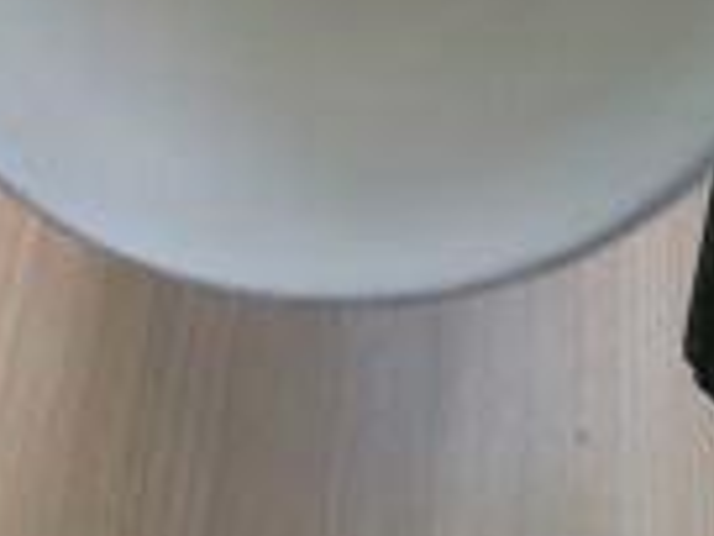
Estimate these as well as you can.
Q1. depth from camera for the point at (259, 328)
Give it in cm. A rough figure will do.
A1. 22 cm

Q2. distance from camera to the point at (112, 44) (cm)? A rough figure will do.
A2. 10 cm

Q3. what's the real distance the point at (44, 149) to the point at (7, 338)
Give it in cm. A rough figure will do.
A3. 12 cm

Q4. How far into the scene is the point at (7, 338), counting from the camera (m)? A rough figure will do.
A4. 0.20 m

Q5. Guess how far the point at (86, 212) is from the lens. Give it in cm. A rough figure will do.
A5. 9 cm

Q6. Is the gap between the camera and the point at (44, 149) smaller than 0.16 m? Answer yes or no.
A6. yes

